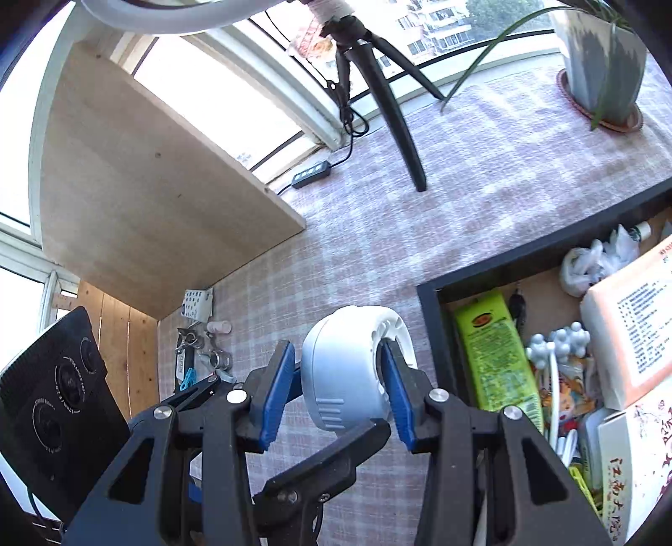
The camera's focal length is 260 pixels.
The real-world distance between the blue peg located at (188, 378) and the surface at (164, 286) is approximately nineteen centimetres.
Seen from the camera, the patterned tissue pack located at (196, 305) lies at a depth of thirty-nine centimetres.
Relative to the camera, the surface at (229, 374) sits at a depth of thirty-five centimetres.
Seen from the camera, the pale wooden board located at (147, 202) lies at a depth of twenty-six centimetres.
As far as I can tell, the bench located at (483, 168) is twenty-one centimetres from the camera.
When the surface at (164, 286) and the lime-green packet located at (496, 349) are compared by distance to the camera, the closer is the lime-green packet located at (496, 349).
